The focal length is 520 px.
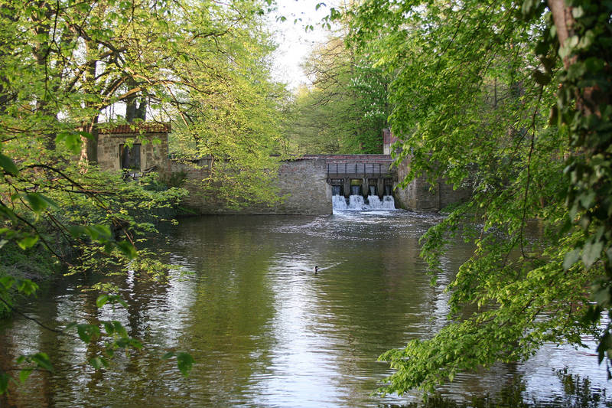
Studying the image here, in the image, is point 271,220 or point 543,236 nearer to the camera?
point 543,236

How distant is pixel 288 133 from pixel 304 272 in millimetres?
24747

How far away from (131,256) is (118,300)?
35 centimetres

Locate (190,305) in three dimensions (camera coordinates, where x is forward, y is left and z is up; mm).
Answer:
(9031, 2032, -1784)

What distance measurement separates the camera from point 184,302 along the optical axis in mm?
9258

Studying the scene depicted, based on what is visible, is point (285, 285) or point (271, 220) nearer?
point (285, 285)

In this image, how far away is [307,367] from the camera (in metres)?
6.24

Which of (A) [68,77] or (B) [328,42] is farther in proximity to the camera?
(B) [328,42]

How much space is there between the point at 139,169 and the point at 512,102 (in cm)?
2129

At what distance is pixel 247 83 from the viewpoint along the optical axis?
1411cm

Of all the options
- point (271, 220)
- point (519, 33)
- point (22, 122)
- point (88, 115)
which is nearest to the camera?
point (519, 33)

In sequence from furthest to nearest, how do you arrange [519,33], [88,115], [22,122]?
[88,115], [22,122], [519,33]

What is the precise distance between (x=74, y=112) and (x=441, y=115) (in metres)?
4.90

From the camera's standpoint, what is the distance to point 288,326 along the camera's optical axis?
787 centimetres

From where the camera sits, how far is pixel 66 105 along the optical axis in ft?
19.6

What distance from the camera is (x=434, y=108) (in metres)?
4.57

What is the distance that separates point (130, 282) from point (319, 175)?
15.9 meters

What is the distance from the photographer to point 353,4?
17.2 feet

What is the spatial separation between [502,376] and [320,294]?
4.44m

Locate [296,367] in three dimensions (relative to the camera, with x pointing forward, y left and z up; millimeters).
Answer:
(6273, 116, -1985)

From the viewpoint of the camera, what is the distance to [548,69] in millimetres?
1733

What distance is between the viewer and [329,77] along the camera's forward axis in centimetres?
3369

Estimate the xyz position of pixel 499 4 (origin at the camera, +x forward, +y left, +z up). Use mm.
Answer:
(4086, -1538, 1584)
